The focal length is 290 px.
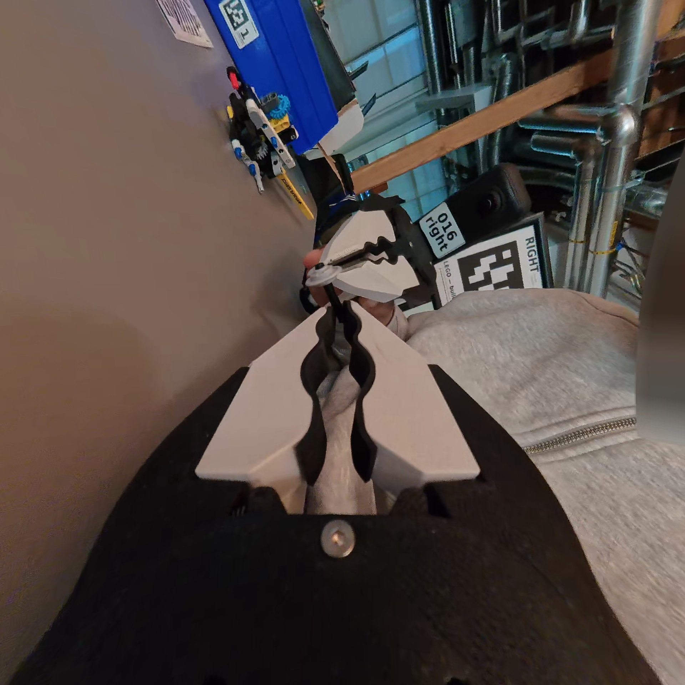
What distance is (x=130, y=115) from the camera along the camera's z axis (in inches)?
5.81

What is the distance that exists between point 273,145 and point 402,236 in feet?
0.540

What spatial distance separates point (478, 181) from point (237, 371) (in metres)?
0.232

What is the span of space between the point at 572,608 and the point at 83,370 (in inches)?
5.01

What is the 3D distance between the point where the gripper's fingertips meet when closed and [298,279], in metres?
0.192

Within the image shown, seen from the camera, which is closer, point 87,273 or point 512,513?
point 512,513

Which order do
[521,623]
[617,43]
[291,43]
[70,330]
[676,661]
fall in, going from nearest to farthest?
[521,623] < [70,330] < [676,661] < [291,43] < [617,43]

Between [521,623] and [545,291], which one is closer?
[521,623]

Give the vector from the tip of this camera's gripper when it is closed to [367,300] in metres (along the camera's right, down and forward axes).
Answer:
(0.021, -0.021, 0.087)

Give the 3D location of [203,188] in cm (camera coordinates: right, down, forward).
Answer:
(-9.4, -10.4, 19.4)

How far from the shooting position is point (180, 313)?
135 mm

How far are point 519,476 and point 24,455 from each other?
11.6 cm

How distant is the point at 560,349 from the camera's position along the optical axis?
0.256 metres

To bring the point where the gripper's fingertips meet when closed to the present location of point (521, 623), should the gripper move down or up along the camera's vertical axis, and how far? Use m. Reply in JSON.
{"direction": "down", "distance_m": 0.055}

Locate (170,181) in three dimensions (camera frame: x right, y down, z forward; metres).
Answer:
(-0.096, -0.090, 0.161)

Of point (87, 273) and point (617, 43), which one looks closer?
point (87, 273)

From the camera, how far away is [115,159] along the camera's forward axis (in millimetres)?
128

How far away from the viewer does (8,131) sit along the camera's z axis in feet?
0.295

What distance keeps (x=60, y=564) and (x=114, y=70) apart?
214 millimetres

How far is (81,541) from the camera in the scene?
0.243 feet

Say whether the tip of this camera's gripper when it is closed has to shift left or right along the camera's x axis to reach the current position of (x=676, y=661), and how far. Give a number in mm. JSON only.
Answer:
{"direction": "right", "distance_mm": 139}

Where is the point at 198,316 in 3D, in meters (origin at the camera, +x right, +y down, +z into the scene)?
(-0.073, -0.013, 0.146)

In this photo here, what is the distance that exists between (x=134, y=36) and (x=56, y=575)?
27.0 centimetres

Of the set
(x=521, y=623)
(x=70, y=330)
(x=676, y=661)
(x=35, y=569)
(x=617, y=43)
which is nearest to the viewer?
(x=521, y=623)

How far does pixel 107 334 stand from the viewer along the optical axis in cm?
9.8

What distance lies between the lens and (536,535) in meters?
0.054

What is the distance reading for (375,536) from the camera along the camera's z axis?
0.166ft
